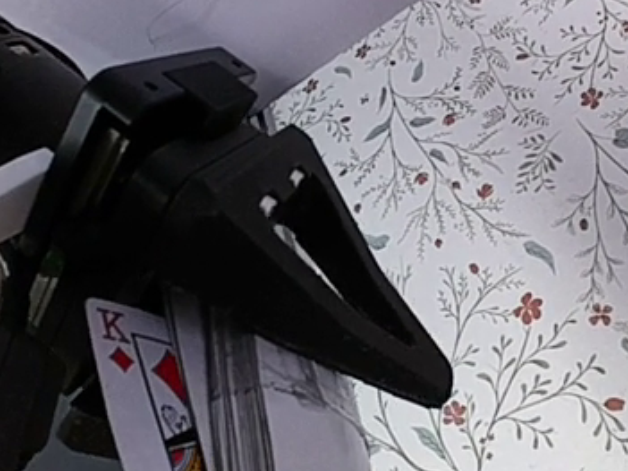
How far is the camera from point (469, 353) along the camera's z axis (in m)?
0.364

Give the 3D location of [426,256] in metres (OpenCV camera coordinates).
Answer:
(0.078, 0.015, 0.420)

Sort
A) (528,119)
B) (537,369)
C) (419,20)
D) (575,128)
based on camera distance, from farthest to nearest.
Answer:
(419,20) > (528,119) > (575,128) > (537,369)

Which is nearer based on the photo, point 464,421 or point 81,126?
point 81,126

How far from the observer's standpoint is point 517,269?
0.373 meters

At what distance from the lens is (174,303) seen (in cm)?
12.9

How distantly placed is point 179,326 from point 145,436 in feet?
0.096

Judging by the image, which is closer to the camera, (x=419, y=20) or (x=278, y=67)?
(x=419, y=20)

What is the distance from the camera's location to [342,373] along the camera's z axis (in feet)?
0.443

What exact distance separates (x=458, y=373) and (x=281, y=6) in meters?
0.437

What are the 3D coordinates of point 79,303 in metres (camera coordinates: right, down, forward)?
(-0.051, 0.015, 0.127)

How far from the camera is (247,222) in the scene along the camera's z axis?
120 millimetres

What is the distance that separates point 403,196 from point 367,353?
0.336 metres

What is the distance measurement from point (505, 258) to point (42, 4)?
51.3 centimetres

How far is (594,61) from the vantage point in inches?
16.25

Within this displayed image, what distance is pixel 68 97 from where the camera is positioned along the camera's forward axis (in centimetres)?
14.1

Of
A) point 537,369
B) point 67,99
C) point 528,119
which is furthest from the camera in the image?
point 528,119

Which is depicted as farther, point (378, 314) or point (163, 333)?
point (378, 314)

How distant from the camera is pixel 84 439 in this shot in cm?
13.9

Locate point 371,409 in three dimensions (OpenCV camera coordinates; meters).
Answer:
(0.037, 0.112, 0.384)

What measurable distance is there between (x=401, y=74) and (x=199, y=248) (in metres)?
0.454

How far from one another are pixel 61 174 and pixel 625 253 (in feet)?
1.062

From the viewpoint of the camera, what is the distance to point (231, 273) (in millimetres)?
120
